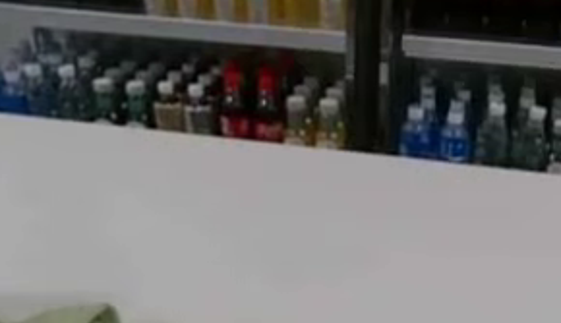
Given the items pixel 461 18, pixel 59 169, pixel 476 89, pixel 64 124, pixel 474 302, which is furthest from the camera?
pixel 476 89

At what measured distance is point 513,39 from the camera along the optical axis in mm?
1183

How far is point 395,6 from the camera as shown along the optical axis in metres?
1.211

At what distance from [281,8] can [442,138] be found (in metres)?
0.408

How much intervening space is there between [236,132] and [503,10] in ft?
1.981

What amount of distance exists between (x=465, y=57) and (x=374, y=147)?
25.0 centimetres

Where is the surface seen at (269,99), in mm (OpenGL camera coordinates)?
(-15, 126, -1384)

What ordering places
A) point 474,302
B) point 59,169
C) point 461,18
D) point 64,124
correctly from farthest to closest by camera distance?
point 461,18 > point 64,124 > point 59,169 > point 474,302

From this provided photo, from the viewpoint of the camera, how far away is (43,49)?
172.8 cm

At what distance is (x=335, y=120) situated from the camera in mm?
1359

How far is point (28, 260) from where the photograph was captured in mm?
460

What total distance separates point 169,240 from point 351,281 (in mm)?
137

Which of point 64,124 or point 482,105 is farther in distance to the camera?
point 482,105

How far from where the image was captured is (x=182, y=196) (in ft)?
1.741

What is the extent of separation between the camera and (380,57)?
47.37 inches

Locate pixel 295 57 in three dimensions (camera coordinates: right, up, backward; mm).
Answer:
(41, 238, -1536)

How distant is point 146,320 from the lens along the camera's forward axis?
39.4 cm

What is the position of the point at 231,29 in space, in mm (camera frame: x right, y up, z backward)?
(-88, 253, -1330)

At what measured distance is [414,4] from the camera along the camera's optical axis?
123.1 cm

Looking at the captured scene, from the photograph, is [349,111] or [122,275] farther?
[349,111]

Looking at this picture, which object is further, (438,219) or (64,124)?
(64,124)

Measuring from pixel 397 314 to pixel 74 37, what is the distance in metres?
1.518

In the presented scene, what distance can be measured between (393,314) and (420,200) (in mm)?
147
